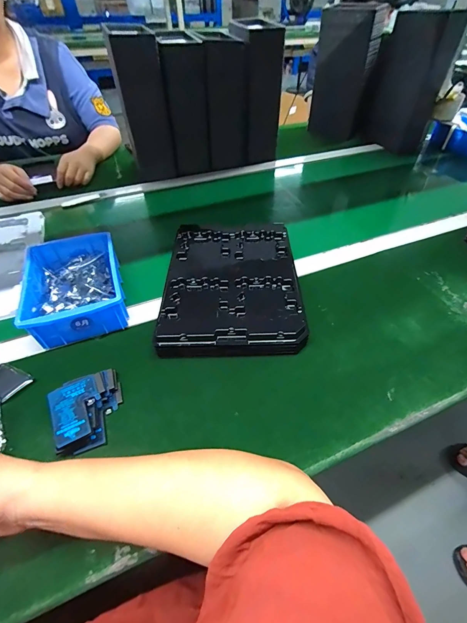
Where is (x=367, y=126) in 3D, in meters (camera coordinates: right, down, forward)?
(0.462, -0.628, 1.033)

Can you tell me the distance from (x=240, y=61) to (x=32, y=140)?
26.70 inches

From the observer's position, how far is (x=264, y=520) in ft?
0.685

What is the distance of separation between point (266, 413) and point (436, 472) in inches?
38.73

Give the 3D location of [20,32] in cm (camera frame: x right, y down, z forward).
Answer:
(-60.1, -78.8, 92.3)

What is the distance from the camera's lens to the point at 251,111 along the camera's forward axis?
859 mm

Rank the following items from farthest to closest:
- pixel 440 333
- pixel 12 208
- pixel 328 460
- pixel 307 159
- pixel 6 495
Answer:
pixel 307 159 > pixel 12 208 > pixel 440 333 > pixel 328 460 > pixel 6 495

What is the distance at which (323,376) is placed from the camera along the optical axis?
15.80 inches

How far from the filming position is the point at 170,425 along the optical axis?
1.174 ft

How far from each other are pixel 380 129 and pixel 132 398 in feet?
3.742

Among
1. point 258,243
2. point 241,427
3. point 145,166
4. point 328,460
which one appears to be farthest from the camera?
point 145,166

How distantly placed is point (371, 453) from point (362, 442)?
932 millimetres

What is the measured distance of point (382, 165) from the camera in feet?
3.336

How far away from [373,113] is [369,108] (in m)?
0.020

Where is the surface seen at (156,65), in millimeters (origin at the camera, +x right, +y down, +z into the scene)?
(-167, -540, 700)

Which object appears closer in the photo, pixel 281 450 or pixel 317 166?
pixel 281 450

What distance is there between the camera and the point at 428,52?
0.822 meters

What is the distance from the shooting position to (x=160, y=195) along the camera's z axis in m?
0.826

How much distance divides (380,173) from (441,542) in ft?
3.976

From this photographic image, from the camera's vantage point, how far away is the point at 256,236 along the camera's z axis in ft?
1.971

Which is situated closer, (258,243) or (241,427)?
(241,427)

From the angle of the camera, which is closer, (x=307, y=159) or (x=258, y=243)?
(x=258, y=243)

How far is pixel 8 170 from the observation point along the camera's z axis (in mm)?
754
